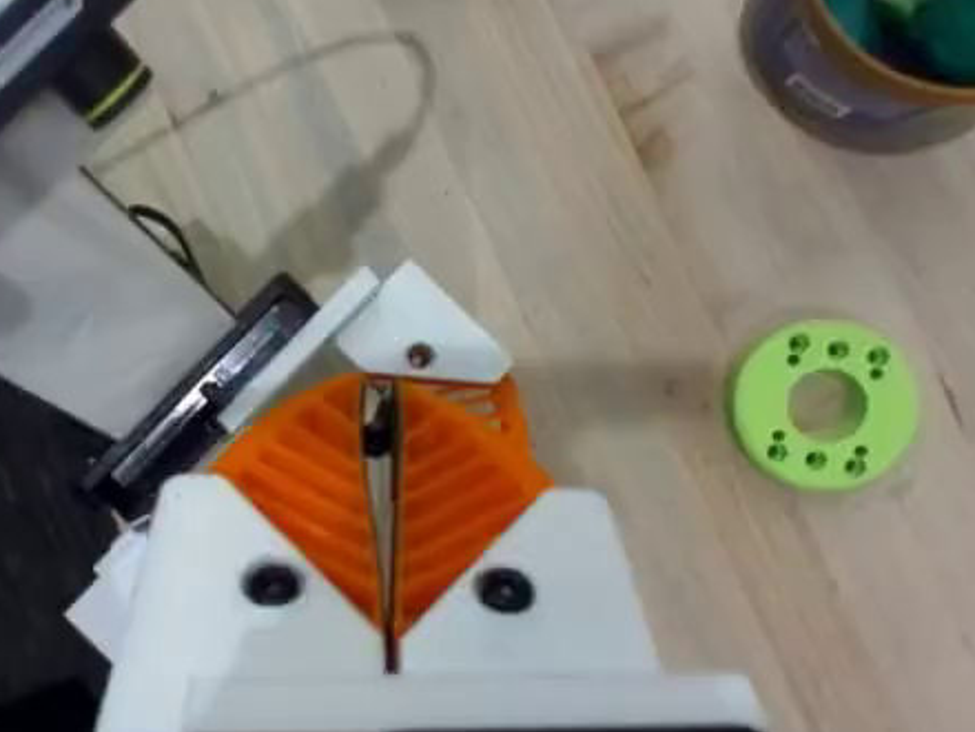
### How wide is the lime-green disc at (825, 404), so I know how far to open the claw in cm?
8.9

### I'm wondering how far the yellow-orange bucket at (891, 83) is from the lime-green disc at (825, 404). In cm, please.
16.7

